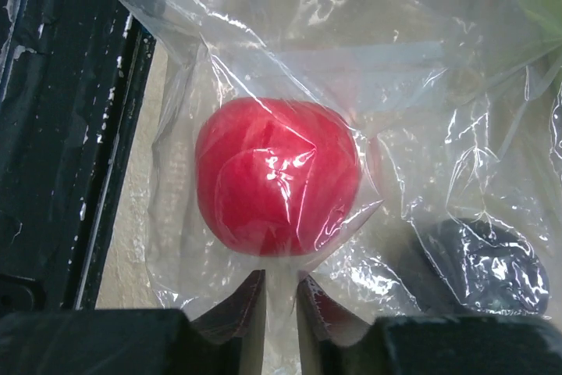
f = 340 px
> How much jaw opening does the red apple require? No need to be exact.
Maybe 7 cm.
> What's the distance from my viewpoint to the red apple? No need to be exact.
About 13 cm from the camera.
